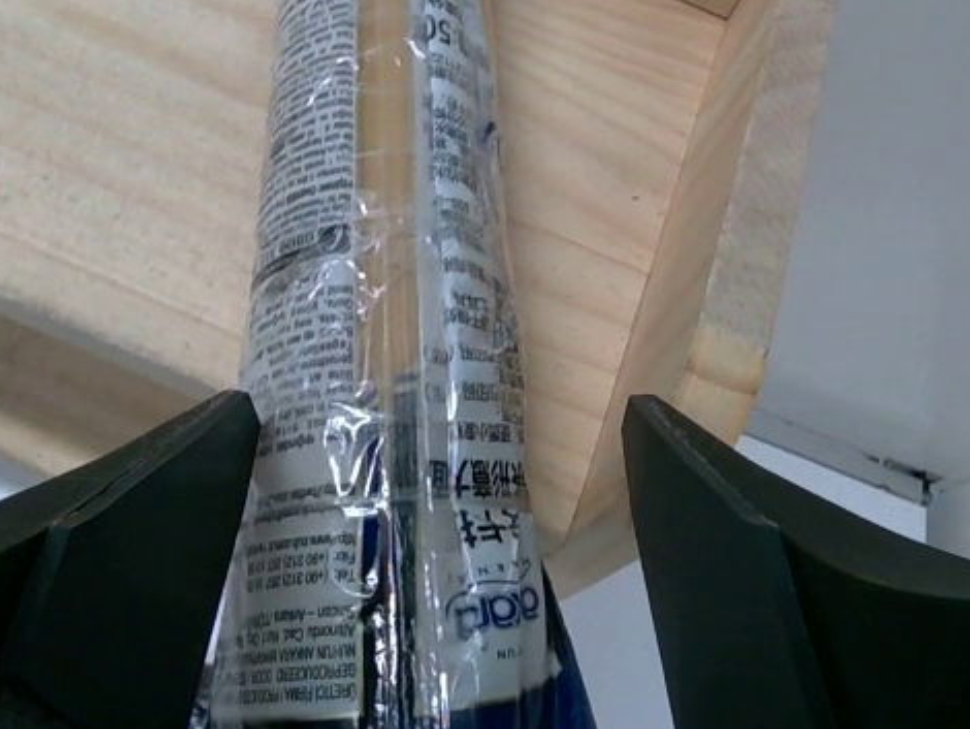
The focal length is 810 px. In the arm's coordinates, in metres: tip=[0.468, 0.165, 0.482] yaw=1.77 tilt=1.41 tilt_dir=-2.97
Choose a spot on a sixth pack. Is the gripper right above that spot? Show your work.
Sixth pack: pixel (380, 232)
Going straight down, the gripper lands at: (436, 409)
Gap right in the image ≈ -0.013 m
Gap up in the image ≈ 0.031 m
Image right, in the arm's axes = (cos(yaw), sin(yaw)) = (cos(1.77), sin(1.77)) = (-0.198, 0.980)
Image up, in the arm's axes = (-sin(yaw), cos(yaw)) = (-0.980, -0.198)
Move = gap right · image right + gap up · image up = -0.013 · (-0.198, 0.980) + 0.031 · (-0.980, -0.198) = (-0.028, -0.019) m
Goal = tip + move = (0.468, 0.165) + (-0.028, -0.019) = (0.440, 0.146) m
Distance to move = √((-0.028)² + (-0.019)²) = 0.034 m
Lined up (within 0.02 m)? 0.034 ≥ 0.02, so no
